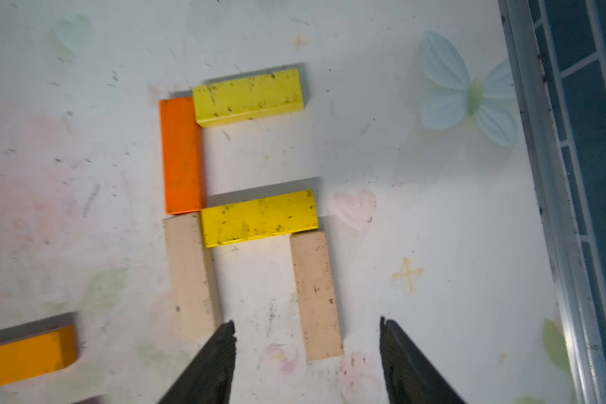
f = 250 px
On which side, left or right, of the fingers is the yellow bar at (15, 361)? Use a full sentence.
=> To reach the yellow bar at (15, 361), the hand has to go left.
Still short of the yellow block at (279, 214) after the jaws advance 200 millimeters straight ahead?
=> Nope
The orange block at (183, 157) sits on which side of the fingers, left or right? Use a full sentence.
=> From the hand's current position, the orange block at (183, 157) is to the left.
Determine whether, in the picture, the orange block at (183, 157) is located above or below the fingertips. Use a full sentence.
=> The orange block at (183, 157) appears above the fingertips in the picture.
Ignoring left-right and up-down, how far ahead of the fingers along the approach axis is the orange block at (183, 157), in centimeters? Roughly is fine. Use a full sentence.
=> The remaining forward travel before the fingers are even with the orange block at (183, 157) is 13 centimeters.
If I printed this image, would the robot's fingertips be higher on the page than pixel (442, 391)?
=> Yep.
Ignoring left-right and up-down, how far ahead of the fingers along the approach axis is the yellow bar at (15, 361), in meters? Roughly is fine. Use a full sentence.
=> In the pointing direction, the distance still to close between the jaws and the yellow bar at (15, 361) is 0.05 meters.
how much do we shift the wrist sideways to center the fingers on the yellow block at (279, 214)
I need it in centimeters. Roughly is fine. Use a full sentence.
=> The left/right displacement of the yellow block at (279, 214) relative to the tool tip is 2 centimeters left.
